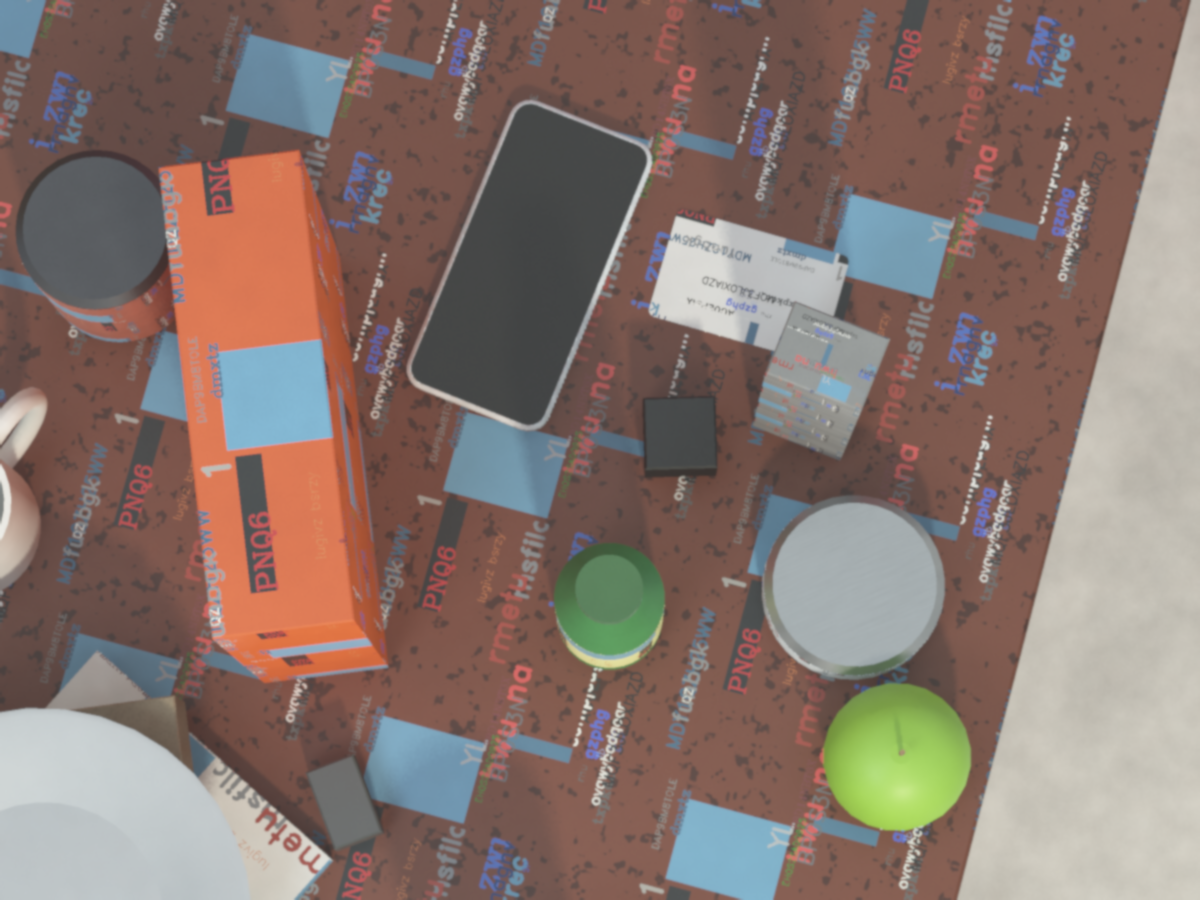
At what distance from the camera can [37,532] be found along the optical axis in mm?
2069

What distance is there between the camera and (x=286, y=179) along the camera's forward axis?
182.5cm

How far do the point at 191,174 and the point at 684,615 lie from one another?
379 mm

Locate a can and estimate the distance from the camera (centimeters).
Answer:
(853, 587), 203.9 centimeters

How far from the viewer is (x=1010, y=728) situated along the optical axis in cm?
280.6

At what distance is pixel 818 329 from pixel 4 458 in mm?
409

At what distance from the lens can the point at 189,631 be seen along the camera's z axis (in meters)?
2.073

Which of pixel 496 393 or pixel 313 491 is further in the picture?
pixel 496 393

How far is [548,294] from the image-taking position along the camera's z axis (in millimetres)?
2083

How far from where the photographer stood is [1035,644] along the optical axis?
281.3 cm

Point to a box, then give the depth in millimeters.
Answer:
(818, 380), 1900 millimeters

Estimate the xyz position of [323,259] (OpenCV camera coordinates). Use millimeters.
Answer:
(-122, -84, 1926)

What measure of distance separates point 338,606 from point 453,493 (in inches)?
11.14

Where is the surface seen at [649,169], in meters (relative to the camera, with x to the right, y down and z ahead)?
(0.024, -0.135, 2.092)

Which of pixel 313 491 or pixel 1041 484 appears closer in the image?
pixel 313 491

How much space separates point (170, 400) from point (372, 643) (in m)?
0.212

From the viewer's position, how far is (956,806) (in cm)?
206.1

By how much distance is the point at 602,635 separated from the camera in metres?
1.949
